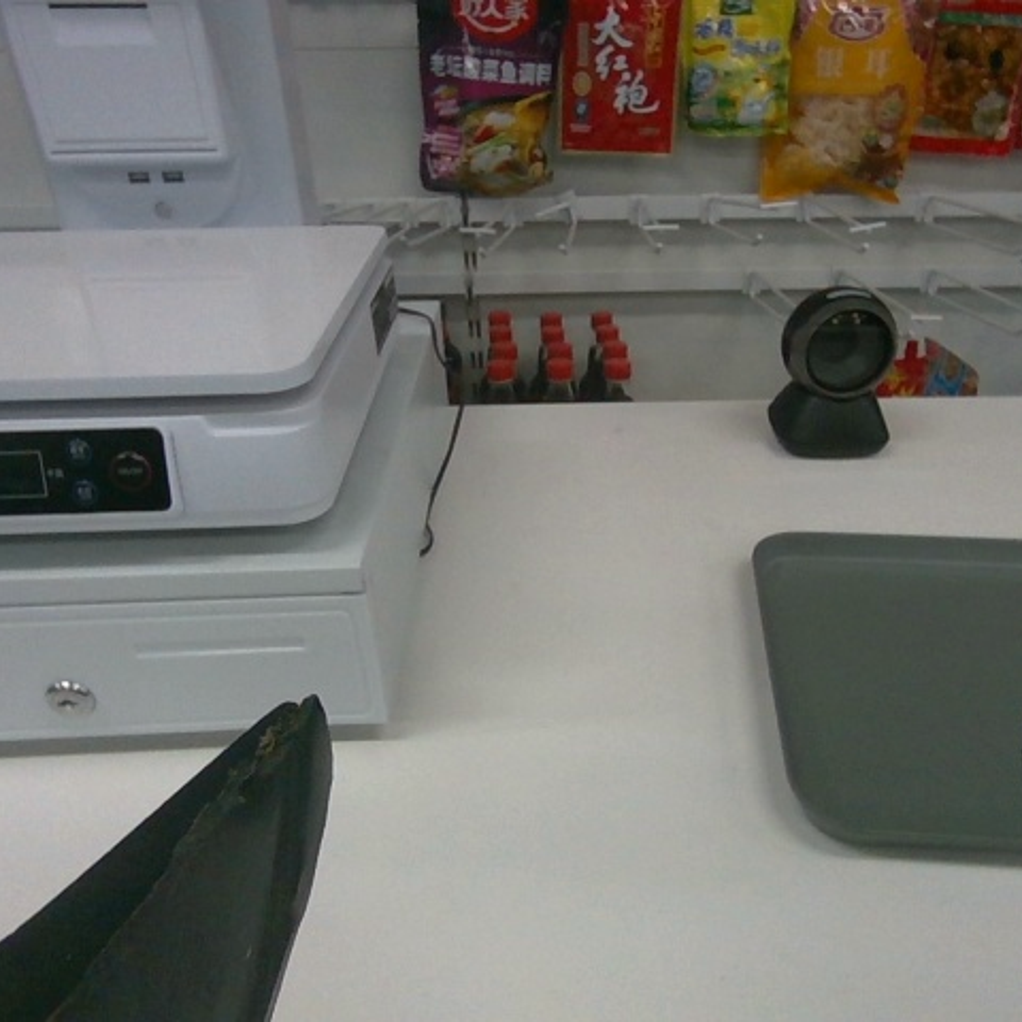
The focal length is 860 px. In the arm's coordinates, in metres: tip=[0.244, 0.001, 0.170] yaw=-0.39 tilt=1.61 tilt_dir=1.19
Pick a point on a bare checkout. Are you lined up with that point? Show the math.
Bare checkout: at (592, 641)
Going straight down, the gripper lands: below the picture
Error right in the picture ~ -0.005 m
Error up in the picture ~ 0.330 m
Picture right, in the arm's axes = (cos(yaw), sin(yaw)) = (cos(-0.39), sin(-0.39)) = (0.925, -0.380)
Picture up, in the arm's axes = (-sin(yaw), cos(yaw)) = (0.380, 0.925)
Move = error right * picture right + error up * picture up = -0.005 * (0.925, -0.380) + 0.330 * (0.380, 0.925) = (0.121, 0.307) m
New position = tip + move = (0.244, 0.001) + (0.121, 0.307) = (0.365, 0.308) m
Distance to move = sqrt(0.121**2 + 0.307**2) = 0.330 m
Lined up (within 0.02 m)? 0.330 >= 0.02, so no
